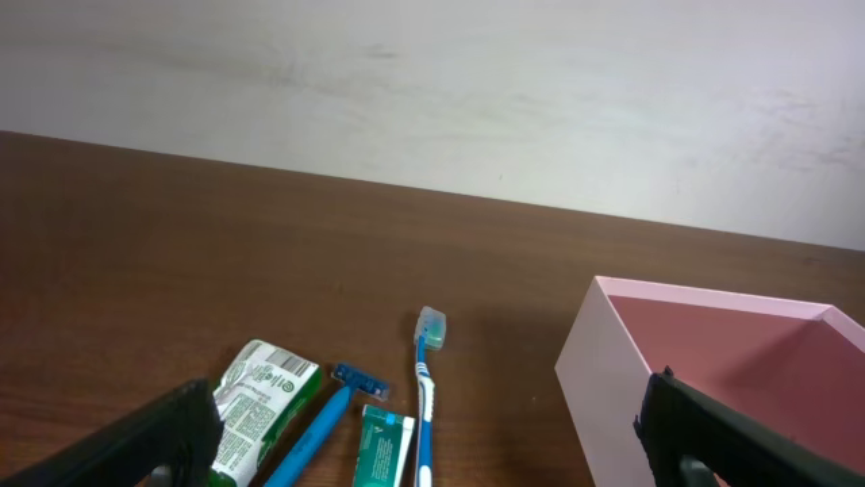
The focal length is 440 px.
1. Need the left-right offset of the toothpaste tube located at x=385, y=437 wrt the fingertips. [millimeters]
left 29 mm
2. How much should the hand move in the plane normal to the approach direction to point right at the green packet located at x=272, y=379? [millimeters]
left 96 mm / down 116 mm
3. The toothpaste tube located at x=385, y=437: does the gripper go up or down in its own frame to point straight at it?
down
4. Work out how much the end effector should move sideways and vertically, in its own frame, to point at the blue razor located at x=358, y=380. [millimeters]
left 51 mm / down 143 mm
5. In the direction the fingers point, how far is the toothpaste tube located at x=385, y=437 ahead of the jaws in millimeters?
approximately 116 mm
